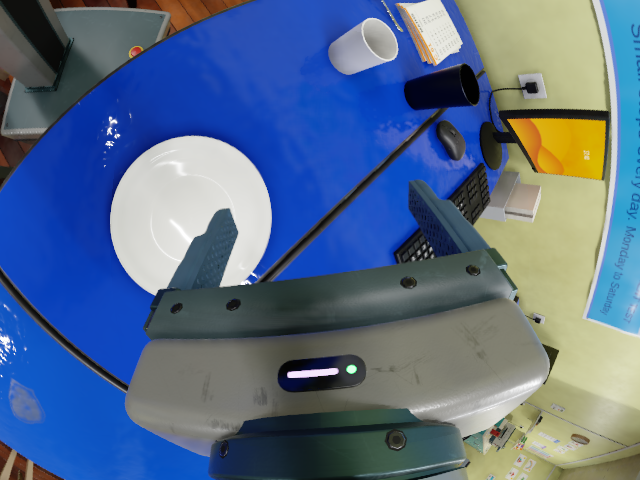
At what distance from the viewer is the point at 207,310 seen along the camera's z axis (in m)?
0.073

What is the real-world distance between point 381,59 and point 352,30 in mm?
62

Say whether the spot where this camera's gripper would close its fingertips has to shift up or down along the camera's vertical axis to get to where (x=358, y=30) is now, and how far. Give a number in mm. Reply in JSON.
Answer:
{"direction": "up", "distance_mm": 264}

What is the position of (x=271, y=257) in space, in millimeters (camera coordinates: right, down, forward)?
(-68, 24, 368)

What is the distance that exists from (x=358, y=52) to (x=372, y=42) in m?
0.070

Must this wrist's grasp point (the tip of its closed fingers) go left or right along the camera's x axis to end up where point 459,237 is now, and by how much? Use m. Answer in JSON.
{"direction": "right", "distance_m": 0.059}

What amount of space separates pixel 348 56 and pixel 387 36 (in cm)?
7.4

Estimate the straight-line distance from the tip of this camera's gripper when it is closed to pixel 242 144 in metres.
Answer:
0.208

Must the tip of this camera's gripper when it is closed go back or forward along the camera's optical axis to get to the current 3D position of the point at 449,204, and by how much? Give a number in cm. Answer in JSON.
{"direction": "back", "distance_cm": 3.9}

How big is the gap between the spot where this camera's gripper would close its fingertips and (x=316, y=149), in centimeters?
23.9

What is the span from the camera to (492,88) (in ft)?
2.207

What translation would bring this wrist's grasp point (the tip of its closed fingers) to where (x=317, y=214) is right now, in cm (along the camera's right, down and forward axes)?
(-0.4, -1.7, 23.3)

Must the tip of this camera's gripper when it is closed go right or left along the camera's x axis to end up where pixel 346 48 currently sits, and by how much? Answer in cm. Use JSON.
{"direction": "right", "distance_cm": 3.8}

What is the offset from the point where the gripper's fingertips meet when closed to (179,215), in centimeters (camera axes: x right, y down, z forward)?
(-16.6, -0.9, 12.3)

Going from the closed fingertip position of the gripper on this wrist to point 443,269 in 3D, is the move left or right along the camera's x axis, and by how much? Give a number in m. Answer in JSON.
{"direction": "right", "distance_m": 0.036}

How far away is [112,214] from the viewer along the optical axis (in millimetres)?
230

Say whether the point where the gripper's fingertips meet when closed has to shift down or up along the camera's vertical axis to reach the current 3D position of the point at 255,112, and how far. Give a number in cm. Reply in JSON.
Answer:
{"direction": "up", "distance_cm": 14.6}

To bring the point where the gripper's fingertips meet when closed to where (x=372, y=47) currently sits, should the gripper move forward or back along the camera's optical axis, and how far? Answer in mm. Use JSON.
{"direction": "forward", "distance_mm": 183}

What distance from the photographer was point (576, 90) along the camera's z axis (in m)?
0.435

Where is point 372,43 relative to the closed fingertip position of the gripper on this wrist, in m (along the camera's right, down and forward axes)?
(0.084, -0.293, 0.177)
